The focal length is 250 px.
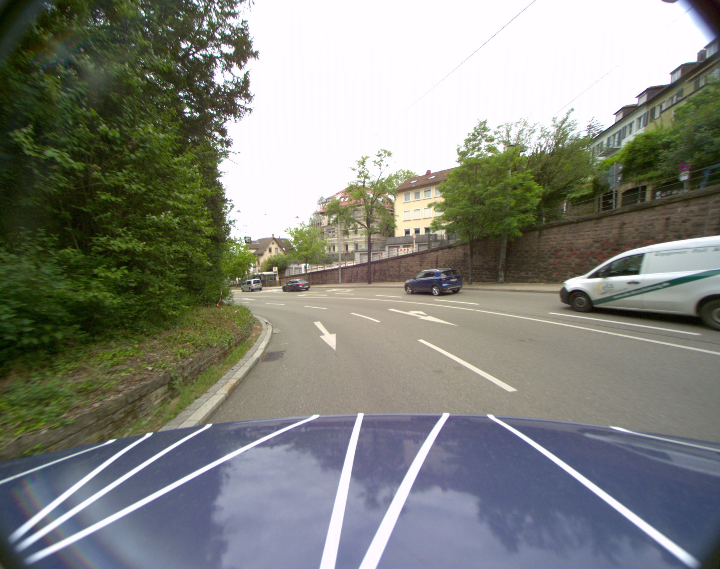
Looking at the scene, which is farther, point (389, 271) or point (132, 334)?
point (389, 271)

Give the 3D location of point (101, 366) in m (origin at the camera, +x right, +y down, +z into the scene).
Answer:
(-3.38, 1.02, 3.29)

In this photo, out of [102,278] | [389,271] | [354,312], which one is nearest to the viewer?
[102,278]

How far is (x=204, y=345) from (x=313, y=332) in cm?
428

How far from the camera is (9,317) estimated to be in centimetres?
253

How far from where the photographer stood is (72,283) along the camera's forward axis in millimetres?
3464

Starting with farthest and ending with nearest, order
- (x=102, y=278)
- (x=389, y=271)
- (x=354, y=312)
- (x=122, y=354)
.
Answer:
(x=389, y=271) → (x=354, y=312) → (x=102, y=278) → (x=122, y=354)

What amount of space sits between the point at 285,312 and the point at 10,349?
542 inches

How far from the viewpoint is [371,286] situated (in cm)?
2632

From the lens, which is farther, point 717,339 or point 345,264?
point 345,264

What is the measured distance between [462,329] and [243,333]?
6.15 meters

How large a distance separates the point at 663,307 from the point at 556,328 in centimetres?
193

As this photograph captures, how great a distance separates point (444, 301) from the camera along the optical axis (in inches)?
511

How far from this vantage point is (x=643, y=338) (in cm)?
518

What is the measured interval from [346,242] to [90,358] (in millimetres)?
47775

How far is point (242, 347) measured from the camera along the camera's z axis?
6.73m

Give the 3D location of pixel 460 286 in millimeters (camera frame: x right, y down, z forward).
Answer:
(5575, -65, 14224)

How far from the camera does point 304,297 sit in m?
23.6

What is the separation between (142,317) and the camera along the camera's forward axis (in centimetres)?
430

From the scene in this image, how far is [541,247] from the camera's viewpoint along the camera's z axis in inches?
634

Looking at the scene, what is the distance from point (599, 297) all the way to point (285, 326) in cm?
1081

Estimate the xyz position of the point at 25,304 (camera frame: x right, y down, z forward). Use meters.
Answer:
(-3.41, 0.18, 2.56)

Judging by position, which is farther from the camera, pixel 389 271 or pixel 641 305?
pixel 389 271
